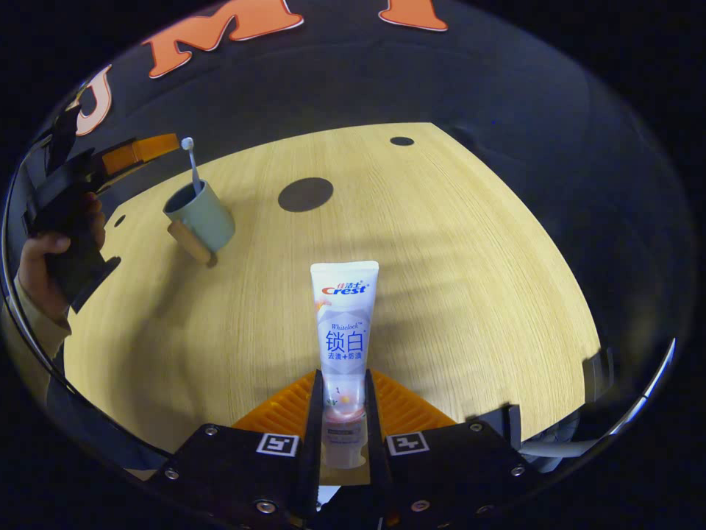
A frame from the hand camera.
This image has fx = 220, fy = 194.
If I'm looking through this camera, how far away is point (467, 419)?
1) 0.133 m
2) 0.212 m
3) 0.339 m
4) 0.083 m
1
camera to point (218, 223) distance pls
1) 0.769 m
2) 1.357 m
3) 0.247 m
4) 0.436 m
3
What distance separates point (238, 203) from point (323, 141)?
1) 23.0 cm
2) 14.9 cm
1
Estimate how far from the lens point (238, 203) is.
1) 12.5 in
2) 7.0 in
1
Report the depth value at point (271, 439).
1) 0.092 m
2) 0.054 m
2
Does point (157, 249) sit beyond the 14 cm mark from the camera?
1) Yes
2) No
1
